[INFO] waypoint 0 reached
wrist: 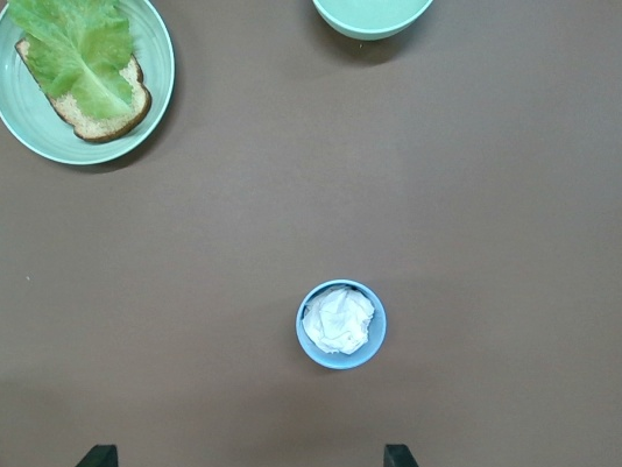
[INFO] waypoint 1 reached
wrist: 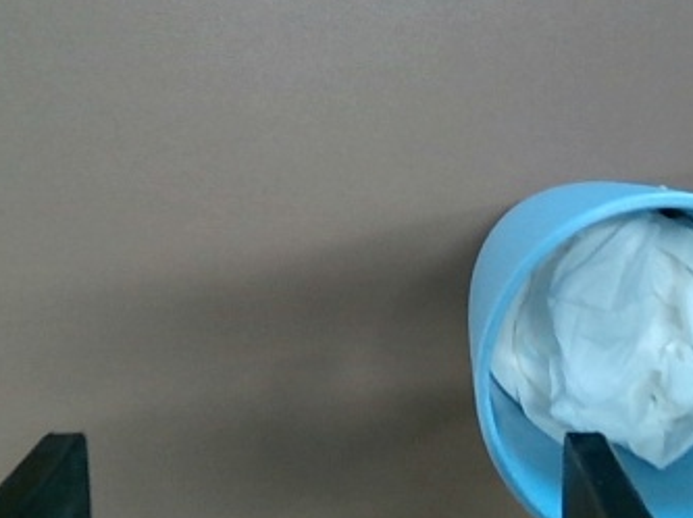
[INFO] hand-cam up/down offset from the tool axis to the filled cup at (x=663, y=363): 0.004 m up
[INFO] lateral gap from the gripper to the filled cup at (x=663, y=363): 0.082 m to the right
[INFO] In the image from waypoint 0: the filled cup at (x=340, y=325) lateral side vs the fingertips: right
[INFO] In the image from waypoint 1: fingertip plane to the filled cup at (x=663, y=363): 0.039 m
